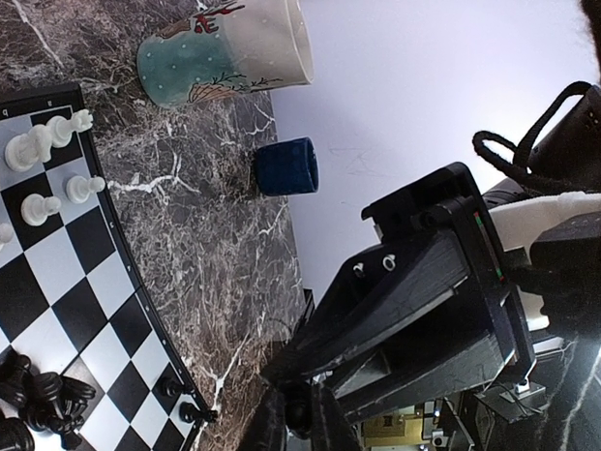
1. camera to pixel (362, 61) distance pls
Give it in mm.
667 millimetres
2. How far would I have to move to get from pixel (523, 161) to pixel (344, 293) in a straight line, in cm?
12.3 centimetres
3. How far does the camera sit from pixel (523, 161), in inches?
6.0 inches
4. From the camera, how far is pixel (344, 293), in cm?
14.1 centimetres
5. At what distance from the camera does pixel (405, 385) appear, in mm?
100 millimetres
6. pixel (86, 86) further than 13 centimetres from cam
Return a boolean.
true
